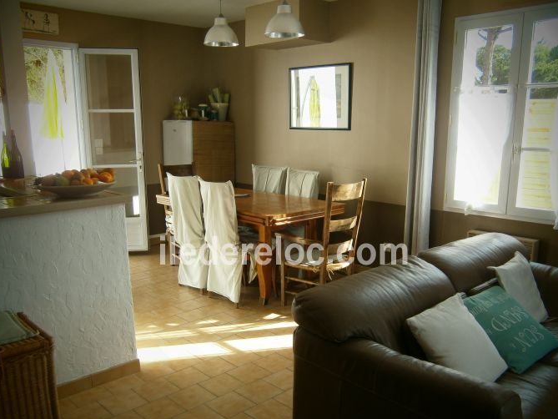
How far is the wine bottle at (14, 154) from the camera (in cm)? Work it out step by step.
Opposite edges: (13, 130), (12, 179)
Physical size ≈ 31.2 cm
Size in the image = √((13 − 12)² + (179 − 130)²) = 49 px
Focal length ≈ 510 px
Distance from the camera = focal length × physical size / size in the image = 510 × 31.2 / 49 = 324.7 cm
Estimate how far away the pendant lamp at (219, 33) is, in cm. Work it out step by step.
Opposite edges: (203, 42), (238, 42)
Physical size ≈ 30.5 cm
Size in the image = 238 − 203 = 35 px
Distance from the camera = focal length × physical size / size in the image = 510 × 30.5 / 35 = 444.4 cm
